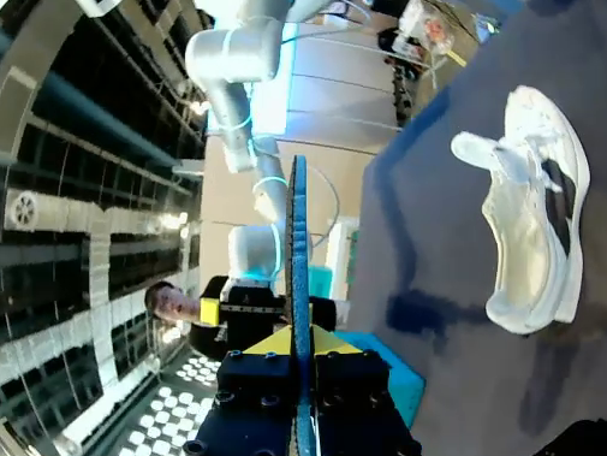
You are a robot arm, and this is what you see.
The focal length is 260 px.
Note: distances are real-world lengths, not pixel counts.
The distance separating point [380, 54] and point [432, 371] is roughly 3.1m.
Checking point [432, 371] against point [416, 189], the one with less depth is point [432, 371].
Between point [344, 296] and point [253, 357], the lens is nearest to point [253, 357].
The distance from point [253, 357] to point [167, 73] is 6.2m.
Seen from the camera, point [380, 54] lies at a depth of 2.3m.
